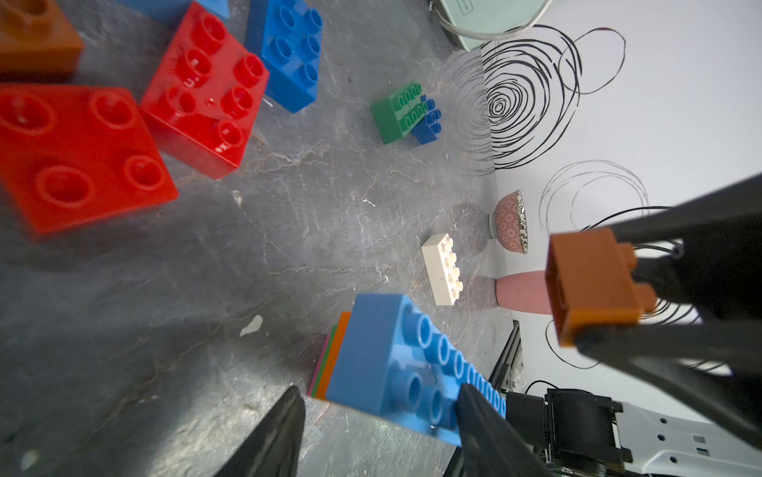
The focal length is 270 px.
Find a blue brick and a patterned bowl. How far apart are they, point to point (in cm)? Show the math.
Blue brick: at (400, 371), depth ≈ 7.5 cm
Patterned bowl: at (509, 217), depth ≈ 48.5 cm
Difference in the image plane ≈ 24.6 cm
Depth difference = 48.5 - 7.5 = 41.0 cm
Distance = sqrt(difference in the image plane^2 + depth difference^2) = sqrt(24.6^2 + 41.0^2) = 47.8 cm
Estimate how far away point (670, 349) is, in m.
0.08
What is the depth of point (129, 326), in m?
0.09
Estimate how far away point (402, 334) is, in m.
0.08
